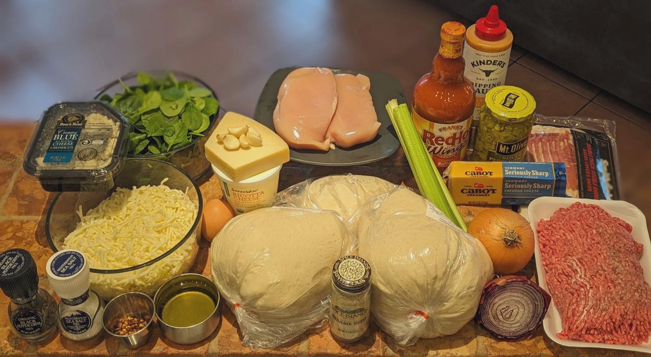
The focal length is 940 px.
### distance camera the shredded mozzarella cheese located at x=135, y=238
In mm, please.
1194 mm

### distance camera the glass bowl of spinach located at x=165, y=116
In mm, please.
1375 mm

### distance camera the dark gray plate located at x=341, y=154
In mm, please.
1310 mm

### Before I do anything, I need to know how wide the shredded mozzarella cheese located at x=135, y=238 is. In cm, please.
15.0 cm

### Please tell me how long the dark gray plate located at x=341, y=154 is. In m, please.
0.196 m

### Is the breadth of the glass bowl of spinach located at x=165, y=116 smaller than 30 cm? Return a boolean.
true

